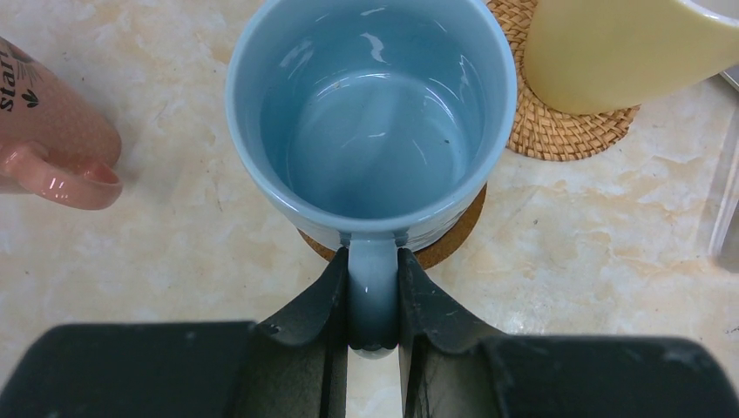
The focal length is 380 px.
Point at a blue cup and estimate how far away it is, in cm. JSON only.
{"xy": [370, 83], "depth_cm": 16.2}
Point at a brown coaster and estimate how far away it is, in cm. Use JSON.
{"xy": [555, 135], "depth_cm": 20.9}
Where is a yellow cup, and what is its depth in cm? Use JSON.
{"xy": [617, 51], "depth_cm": 13.5}
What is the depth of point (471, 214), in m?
0.207
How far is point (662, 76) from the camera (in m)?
0.137
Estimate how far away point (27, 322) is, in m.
0.206
